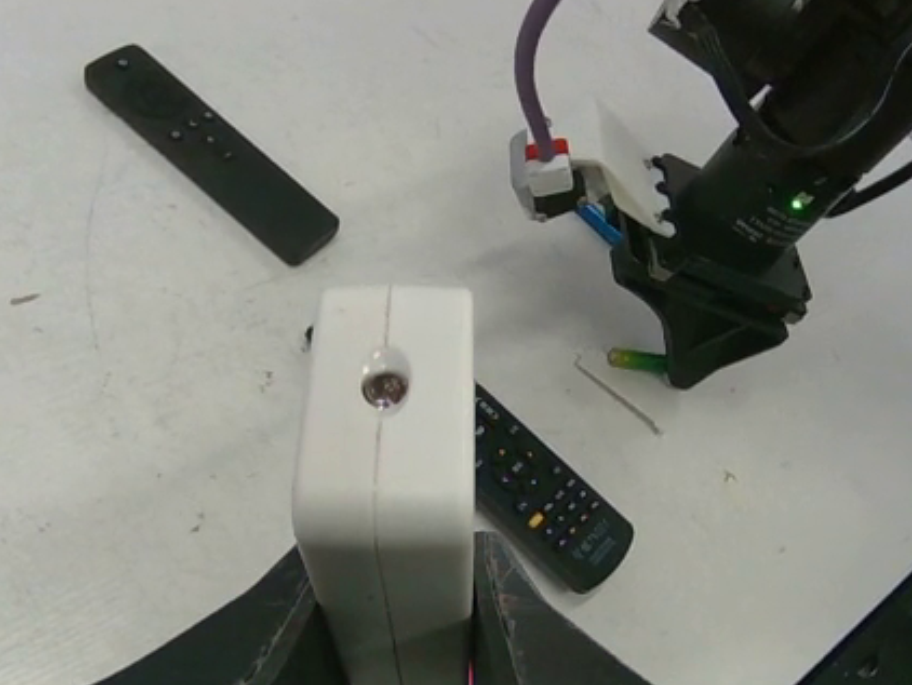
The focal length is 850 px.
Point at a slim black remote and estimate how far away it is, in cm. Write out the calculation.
Location: (212, 152)
Edges: (101, 56), (320, 248)
Size in the image = √((320 − 101)² + (248 − 56)²) = 291 px
Physical size ≈ 15.3 cm
Depth = focal length × physical size / size in the image = 850 × 15.3 / 291 = 44.7 cm
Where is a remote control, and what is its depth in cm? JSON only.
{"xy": [547, 495], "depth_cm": 40.6}
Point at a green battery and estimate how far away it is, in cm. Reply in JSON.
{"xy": [623, 359], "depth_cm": 48.4}
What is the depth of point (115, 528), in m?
0.352
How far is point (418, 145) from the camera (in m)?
0.509
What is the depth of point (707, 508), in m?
0.468
